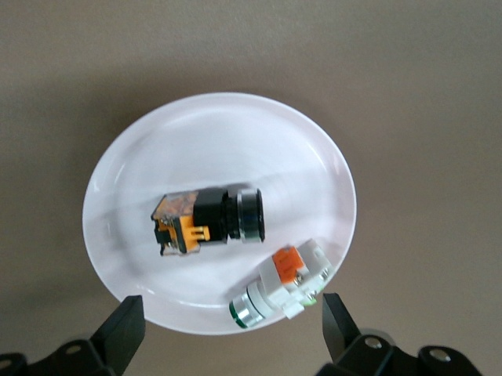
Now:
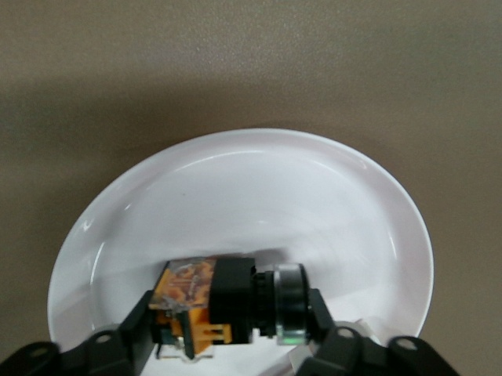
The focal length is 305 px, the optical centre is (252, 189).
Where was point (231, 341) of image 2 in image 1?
[210, 238]
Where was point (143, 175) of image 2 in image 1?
[142, 129]
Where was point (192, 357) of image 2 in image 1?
[185, 252]
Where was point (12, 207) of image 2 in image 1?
[51, 158]
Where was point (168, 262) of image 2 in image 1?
[165, 195]
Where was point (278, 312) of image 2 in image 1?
[240, 219]
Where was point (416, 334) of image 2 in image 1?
[349, 243]
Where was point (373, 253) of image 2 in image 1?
[316, 185]
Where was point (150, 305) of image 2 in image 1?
[154, 216]
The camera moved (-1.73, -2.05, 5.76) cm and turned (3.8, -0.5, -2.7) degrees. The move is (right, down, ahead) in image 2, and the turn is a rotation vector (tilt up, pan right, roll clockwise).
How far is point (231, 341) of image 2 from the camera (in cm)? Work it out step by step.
In image 1: (210, 238)
Lens distortion: small
With the camera's turn undone = (210, 238) rotated by (-3.8, 0.5, 2.7) degrees = (209, 257)
Shift in y = 257 - 341 = -84 px
Pixels from centre = 257 - 189 = 68 px
Depth = (focal length * move down - pixels from centre * move ahead) / shift = (305 * (-2.05) - 68 * 5.76) / (-84) = (-625.25 - 391.68) / (-84) = -1016.93 / (-84) = 12.1 cm
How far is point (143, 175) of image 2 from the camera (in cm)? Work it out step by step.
In image 1: (142, 129)
Lens distortion: small
With the camera's turn undone = (142, 129) rotated by (-3.8, 0.5, 2.7) degrees = (149, 145)
Shift in y = 145 - 175 = -30 px
Pixels from centre = 145 - 189 = -44 px
Depth = (focal length * move down - pixels from centre * move ahead) / shift = (305 * (-2.05) - (-44) * 5.76) / (-30) = (-625.25 - (-253.44)) / (-30) = -371.81 / (-30) = 12.4 cm
